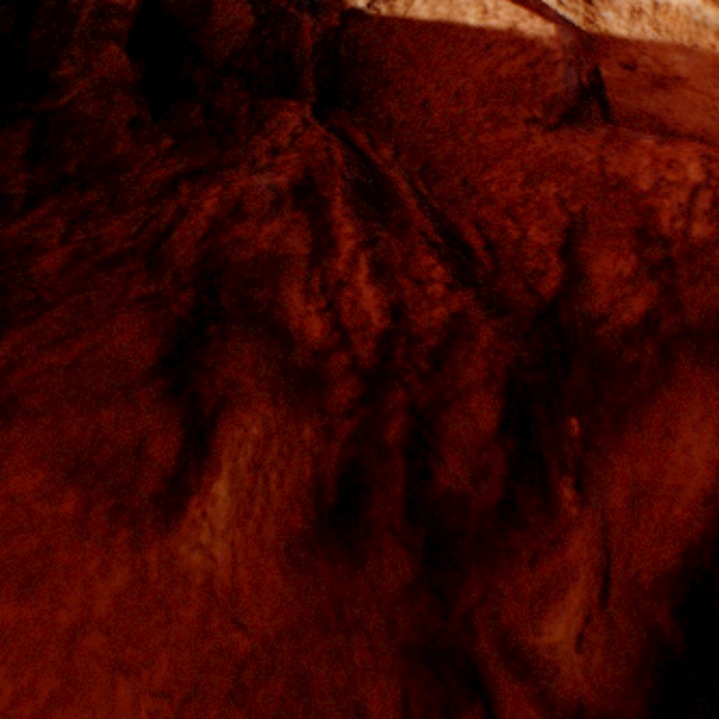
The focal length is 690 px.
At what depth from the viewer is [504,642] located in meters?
3.10

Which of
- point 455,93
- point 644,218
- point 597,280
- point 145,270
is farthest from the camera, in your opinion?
point 455,93

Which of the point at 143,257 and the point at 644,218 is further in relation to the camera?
the point at 644,218

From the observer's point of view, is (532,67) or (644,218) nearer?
(644,218)

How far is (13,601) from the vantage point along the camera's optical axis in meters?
1.94

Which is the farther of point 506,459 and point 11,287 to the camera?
point 506,459

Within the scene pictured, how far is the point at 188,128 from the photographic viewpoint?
4626mm

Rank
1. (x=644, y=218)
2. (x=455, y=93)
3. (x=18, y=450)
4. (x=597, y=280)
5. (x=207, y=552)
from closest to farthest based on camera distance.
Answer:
(x=18, y=450), (x=207, y=552), (x=597, y=280), (x=644, y=218), (x=455, y=93)

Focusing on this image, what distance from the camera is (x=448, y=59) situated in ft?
16.9

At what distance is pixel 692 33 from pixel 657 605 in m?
6.53

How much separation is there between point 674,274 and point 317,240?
209 cm

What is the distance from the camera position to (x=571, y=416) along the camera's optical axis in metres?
3.53

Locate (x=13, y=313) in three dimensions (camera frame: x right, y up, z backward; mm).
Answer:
(-1450, 192, -2702)

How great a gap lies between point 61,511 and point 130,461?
0.28 meters

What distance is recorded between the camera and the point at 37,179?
381 cm

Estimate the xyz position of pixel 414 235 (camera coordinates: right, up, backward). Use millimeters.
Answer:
(286, 697, -3857)

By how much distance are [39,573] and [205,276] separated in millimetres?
1635

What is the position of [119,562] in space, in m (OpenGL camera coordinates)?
(-0.79, -0.66, -2.22)

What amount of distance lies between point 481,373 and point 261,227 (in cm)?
128

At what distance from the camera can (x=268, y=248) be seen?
11.1 ft

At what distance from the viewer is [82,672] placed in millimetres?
2006

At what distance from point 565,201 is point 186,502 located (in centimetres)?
302

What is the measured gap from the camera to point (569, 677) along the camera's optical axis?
3.25 meters
